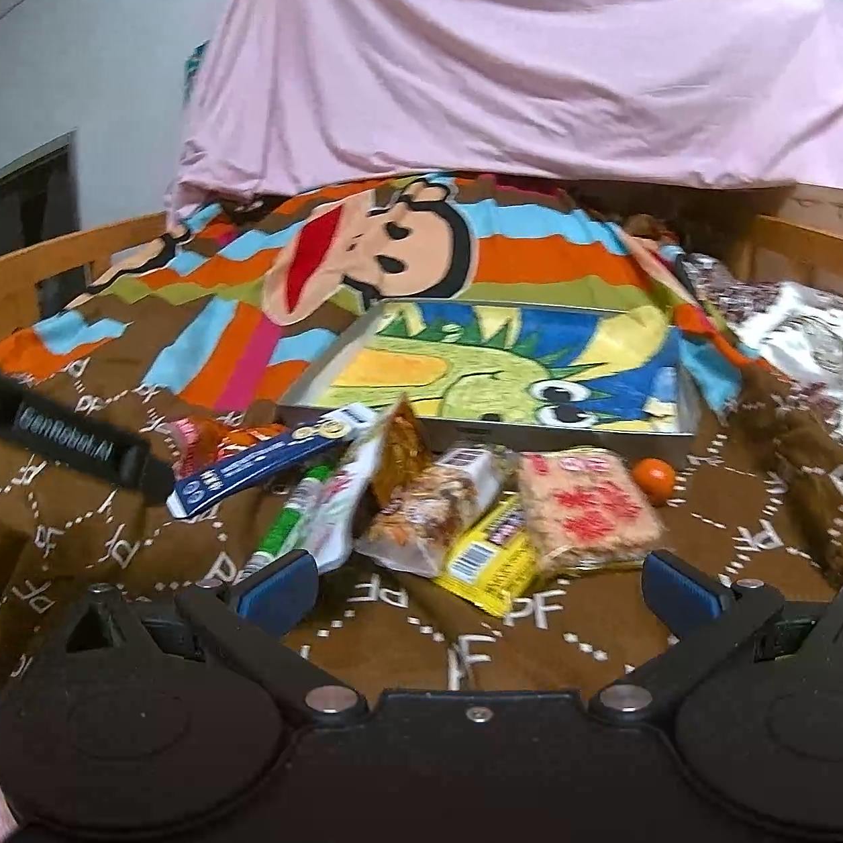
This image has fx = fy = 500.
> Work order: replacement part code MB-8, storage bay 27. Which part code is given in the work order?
The part code given is MB-8.
> What is the depth value of the thing at (653,474)? Report lengths in centimeters. Use a full sentence.
From where the picture was taken, the thing at (653,474) is about 32.5 cm away.
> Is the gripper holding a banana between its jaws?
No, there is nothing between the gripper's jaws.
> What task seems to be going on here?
The gripper seems to be set up to pick up the small items on the bed, perhaps to put them in the open box.
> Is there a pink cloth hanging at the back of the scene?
Yes, a pink cloth hangs across the back.
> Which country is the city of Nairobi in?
Nairobi is in Kenya.
